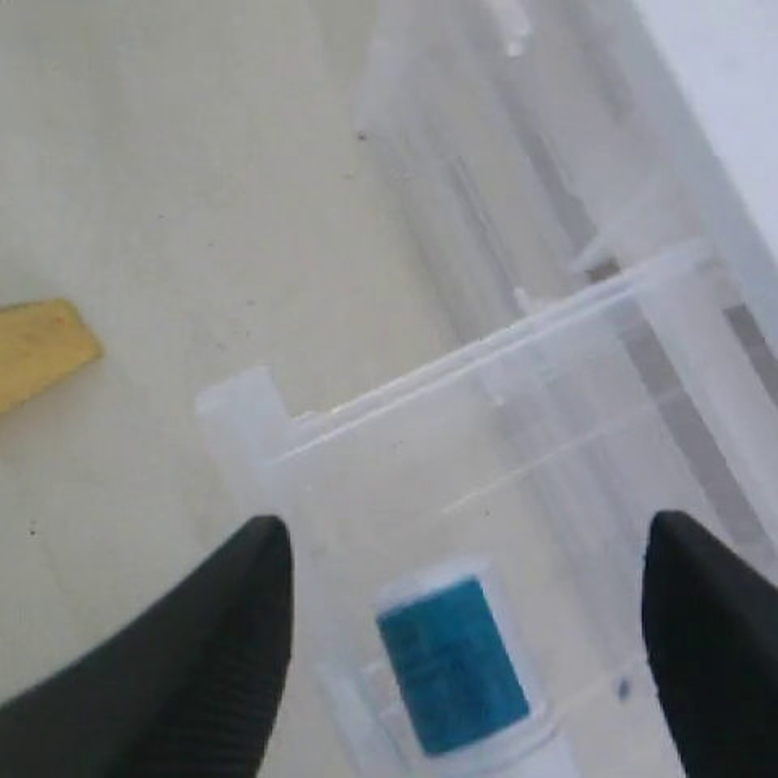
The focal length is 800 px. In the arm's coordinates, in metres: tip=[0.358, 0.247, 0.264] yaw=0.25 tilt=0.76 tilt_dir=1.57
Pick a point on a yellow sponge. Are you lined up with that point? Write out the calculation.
Yellow sponge: pixel (18, 365)
Where the gripper would land if lowered straight down: (320, 638)
Offset right in the picture ≈ -0.142 m
Offset up in the picture ≈ 0.110 m
Picture right, in the arm's axes = (cos(yaw), sin(yaw)) = (cos(0.25), sin(0.25)) = (0.969, 0.247)
Picture up, in the arm's axes = (-sin(yaw), cos(yaw)) = (-0.247, 0.969)
Move = offset right * picture right + offset up * picture up = -0.142 * (0.969, 0.247) + 0.110 * (-0.247, 0.969) = (-0.165, 0.072) m
New position = tip + move = (0.358, 0.247) + (-0.165, 0.072) = (0.193, 0.319) m
Length of the move = sqrt((-0.165)^2 + 0.072^2) = 0.180 m
Lined up (within 0.02 m)? 0.180 >= 0.02, so no
